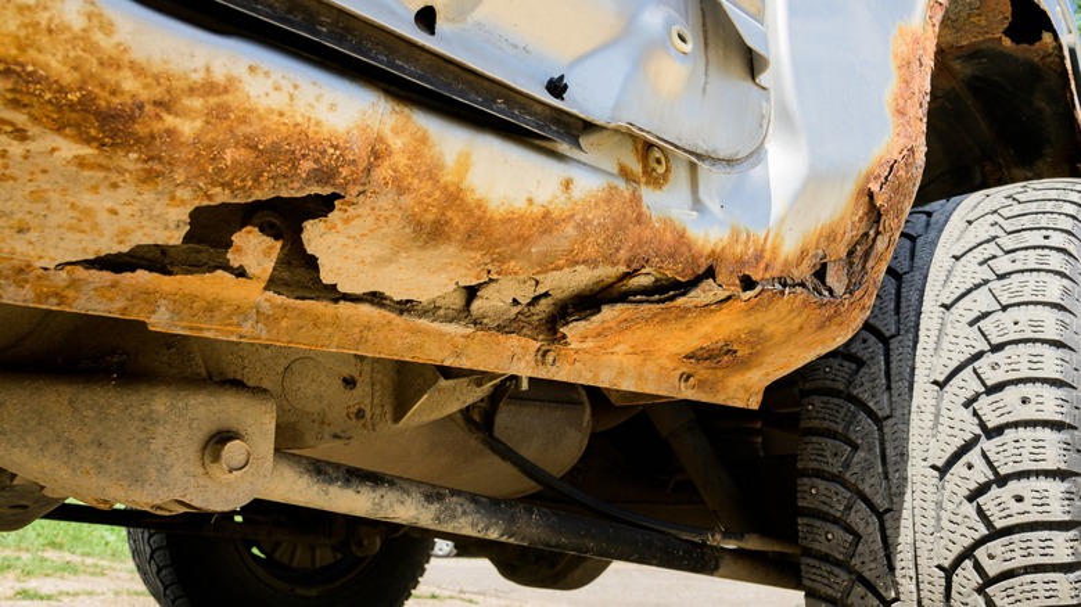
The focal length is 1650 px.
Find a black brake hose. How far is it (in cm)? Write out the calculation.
Pixel: (579, 495)
Endpoints: (466, 428), (713, 542)
Span in pixels = sqrt((713 - 466)**2 + (542 - 428)**2) = 272 px
Actual span ~ 25.0 cm
Distance from the camera = focal length * actual span / span in pixels = 1650 * 25.0 / 272 = 151.7 cm
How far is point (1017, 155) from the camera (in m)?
1.743
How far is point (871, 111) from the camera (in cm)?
127.4
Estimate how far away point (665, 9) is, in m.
1.138
